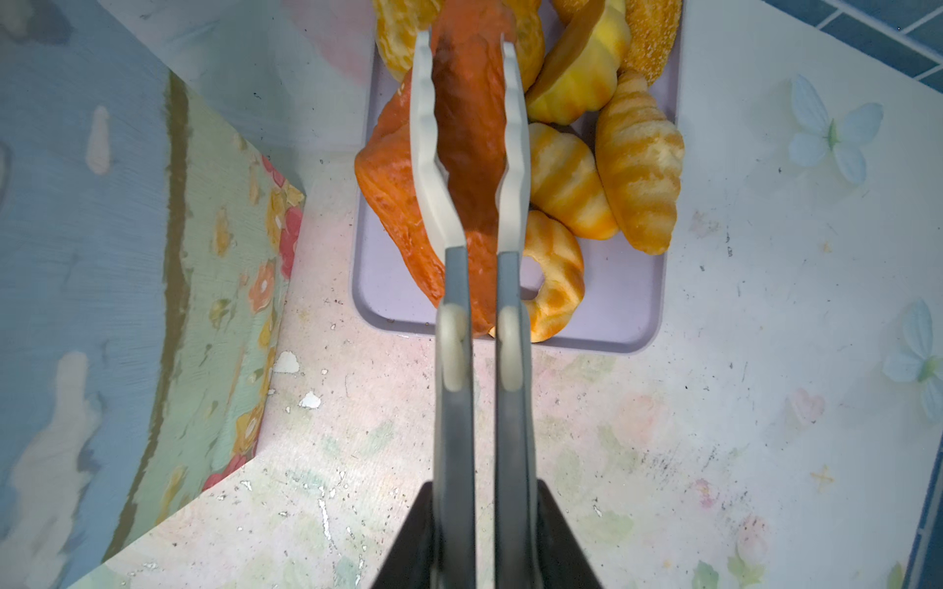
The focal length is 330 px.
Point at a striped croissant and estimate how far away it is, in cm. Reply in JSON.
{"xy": [637, 168], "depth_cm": 24.6}
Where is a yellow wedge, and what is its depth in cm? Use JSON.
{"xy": [581, 66], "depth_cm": 23.6}
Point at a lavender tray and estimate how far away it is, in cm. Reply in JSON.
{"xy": [612, 315], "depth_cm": 30.2}
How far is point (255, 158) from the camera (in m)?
0.203
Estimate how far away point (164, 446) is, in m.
0.166
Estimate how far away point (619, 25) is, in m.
0.231
